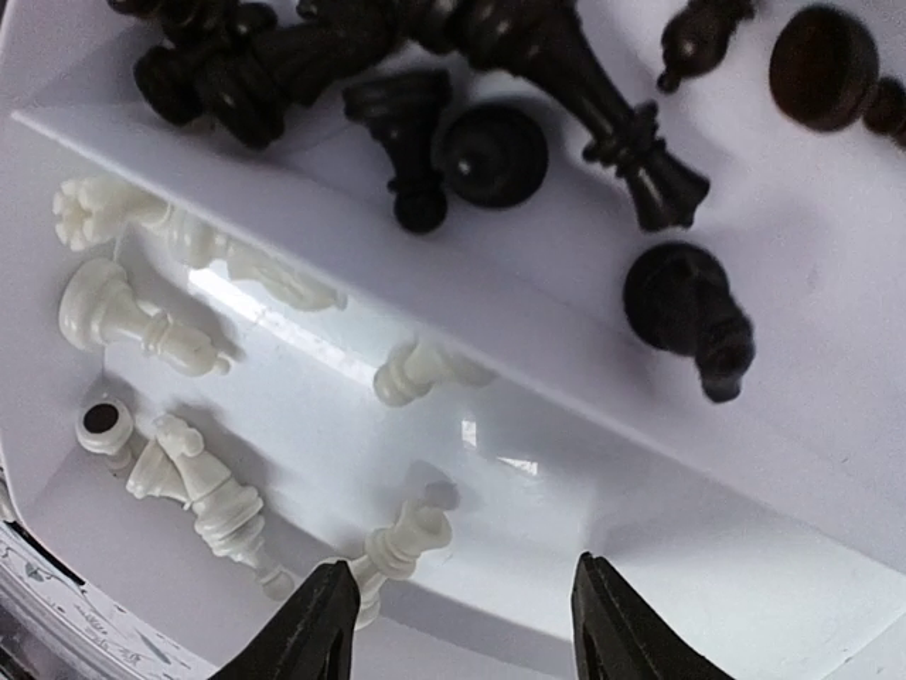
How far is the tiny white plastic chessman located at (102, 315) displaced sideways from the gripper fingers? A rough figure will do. Should be 7cm left.
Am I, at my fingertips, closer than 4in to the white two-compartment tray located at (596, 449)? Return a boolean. true
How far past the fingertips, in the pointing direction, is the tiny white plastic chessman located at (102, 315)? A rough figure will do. Approximately 1cm.
